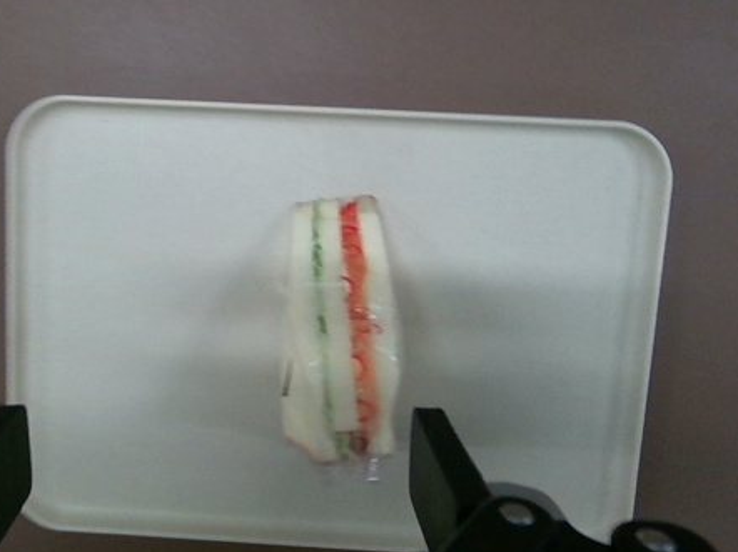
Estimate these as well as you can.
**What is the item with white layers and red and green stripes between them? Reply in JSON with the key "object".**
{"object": "sandwich"}

**What's the distance to the sandwich at (343, 326) from the camera position?**
Around 32.0 centimeters.

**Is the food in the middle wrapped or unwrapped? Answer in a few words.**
Wrapped in clear plastic

**9.6 centimeters of clearance, enough for the sandwich at (343, 326)? Write 1 for yes and 0 for no.**
1

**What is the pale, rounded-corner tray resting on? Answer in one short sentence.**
The tray is resting on a plain brownish surface.

